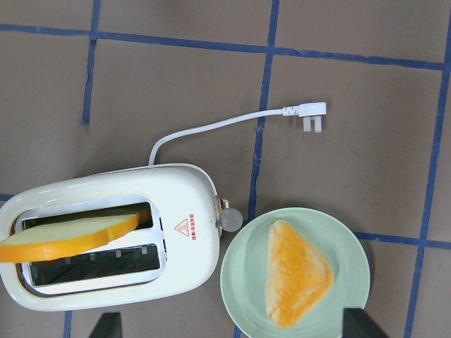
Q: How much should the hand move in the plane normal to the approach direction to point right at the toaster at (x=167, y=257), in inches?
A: It's 1.8 in left and 1.2 in down.
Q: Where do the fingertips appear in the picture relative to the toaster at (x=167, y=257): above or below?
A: In the picture, the fingertips are below the toaster at (x=167, y=257).
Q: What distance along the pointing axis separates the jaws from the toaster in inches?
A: Estimated 7.4 in.
